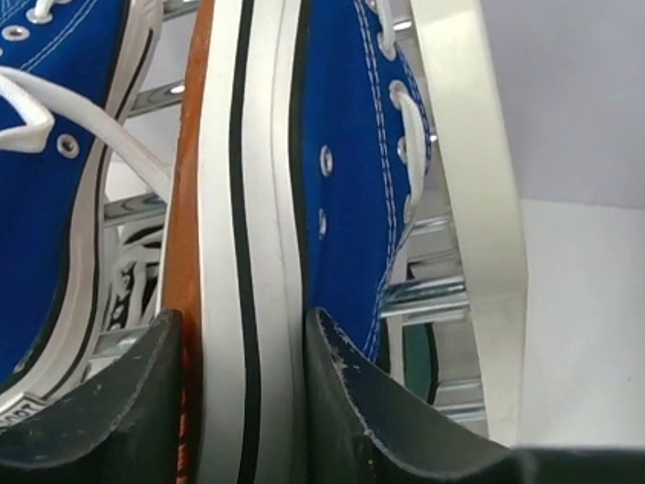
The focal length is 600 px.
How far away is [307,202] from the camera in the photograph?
0.142 m

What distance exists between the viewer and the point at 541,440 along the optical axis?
48.1cm

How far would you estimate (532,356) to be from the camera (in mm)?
513

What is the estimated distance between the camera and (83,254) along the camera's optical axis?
20.1 centimetres

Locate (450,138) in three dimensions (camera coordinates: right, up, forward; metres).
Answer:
(0.032, 0.027, 0.157)

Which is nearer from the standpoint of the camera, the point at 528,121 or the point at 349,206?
the point at 349,206

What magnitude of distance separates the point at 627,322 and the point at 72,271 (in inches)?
18.01

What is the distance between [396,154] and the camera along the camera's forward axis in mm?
180

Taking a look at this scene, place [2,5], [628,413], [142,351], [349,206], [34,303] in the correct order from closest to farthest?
[142,351], [349,206], [34,303], [2,5], [628,413]

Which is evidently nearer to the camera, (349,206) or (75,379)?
(349,206)

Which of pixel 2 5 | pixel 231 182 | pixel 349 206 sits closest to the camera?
pixel 231 182

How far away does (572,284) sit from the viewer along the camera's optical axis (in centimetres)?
53.2

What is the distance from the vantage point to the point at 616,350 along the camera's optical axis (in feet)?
1.640

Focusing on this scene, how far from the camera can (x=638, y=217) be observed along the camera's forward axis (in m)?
0.544

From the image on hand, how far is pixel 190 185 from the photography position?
0.134 metres

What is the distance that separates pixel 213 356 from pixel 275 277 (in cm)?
2.2

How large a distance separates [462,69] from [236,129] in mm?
60

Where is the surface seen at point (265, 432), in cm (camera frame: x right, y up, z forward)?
(-1.2, -4.0, 12.3)

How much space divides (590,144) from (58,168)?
0.421 m

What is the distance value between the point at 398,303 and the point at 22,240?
11.9 cm

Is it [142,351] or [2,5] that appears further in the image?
[2,5]

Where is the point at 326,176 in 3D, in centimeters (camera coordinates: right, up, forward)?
(0.1, 1.6, 15.0)

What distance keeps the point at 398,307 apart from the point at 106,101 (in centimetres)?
14.1
